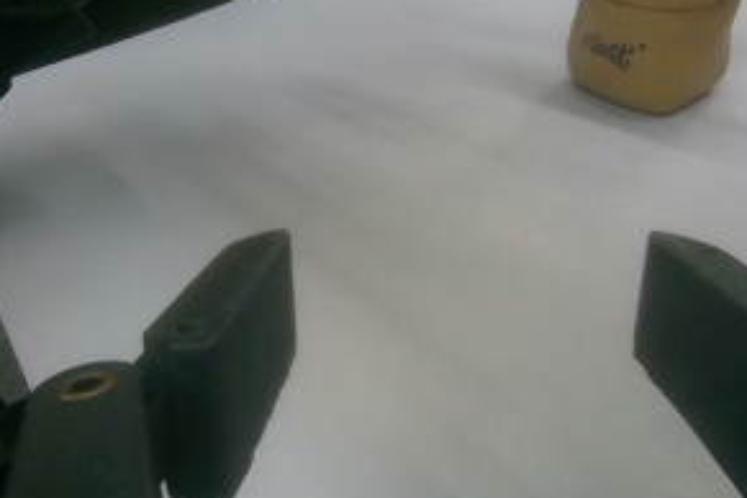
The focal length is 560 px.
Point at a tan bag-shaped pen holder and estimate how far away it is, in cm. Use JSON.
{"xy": [653, 29], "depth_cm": 27.1}
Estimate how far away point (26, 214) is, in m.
0.298
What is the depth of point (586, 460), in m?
0.166
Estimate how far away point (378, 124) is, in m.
0.329
